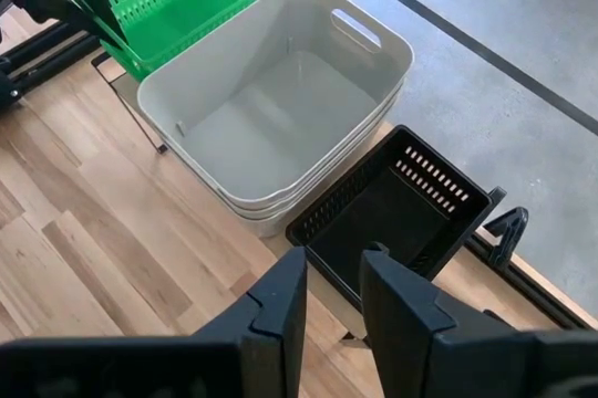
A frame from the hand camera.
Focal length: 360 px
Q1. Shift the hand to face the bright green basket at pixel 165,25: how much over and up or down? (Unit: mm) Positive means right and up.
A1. -166, +99

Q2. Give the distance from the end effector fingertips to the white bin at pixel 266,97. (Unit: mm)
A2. 291

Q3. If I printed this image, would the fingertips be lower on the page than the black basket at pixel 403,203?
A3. yes

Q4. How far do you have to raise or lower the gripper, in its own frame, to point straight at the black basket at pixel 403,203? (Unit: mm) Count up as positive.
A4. -76

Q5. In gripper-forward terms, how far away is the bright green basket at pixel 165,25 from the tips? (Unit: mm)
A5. 358

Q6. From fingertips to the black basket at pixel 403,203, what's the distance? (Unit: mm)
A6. 273

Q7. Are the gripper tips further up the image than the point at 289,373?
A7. yes

